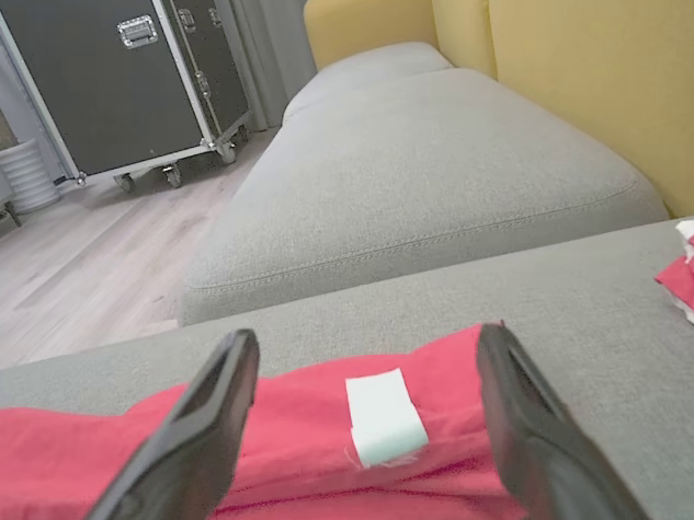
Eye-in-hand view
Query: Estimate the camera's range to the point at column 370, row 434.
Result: approximately 19.0 centimeters
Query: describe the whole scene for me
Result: Two dark gripper fingers are over a pinkish-red cloth with a white patch, lying on a grey upholstered surface. Behind it is a sofa with grey seat cushions and a yellow back. On the left, a dark wheeled case with metal edges stands on a pale wood-look floor near a grey curtain.
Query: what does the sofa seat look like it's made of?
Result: It looks like grey woven fabric with stitched seams.
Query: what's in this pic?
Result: A gripper's view of a red cloth with a white patch on a grey and yellow sofa, with a black wheeled case in the background.
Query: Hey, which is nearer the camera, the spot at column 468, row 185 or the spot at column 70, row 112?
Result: the spot at column 468, row 185
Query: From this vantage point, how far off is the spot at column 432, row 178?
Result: approximately 63.2 centimeters
